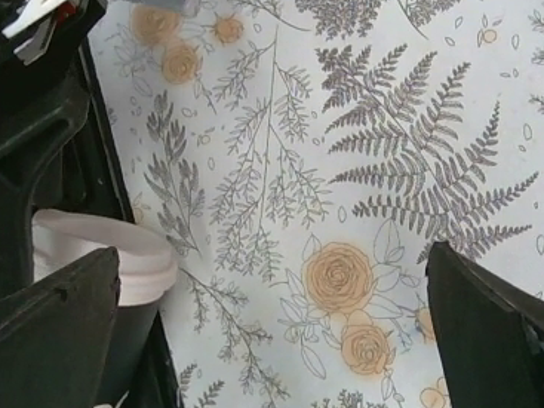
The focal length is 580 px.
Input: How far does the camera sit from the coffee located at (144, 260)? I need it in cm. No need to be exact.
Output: That's 31 centimeters.
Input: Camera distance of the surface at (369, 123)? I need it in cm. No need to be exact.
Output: About 34 centimeters.
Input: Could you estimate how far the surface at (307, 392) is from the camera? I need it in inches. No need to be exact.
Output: Depth: 13 inches.
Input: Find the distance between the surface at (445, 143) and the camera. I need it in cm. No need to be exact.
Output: 32 centimeters, roughly.
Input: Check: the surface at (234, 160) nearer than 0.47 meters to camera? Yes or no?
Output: Yes
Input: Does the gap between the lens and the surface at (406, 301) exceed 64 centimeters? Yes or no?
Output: No
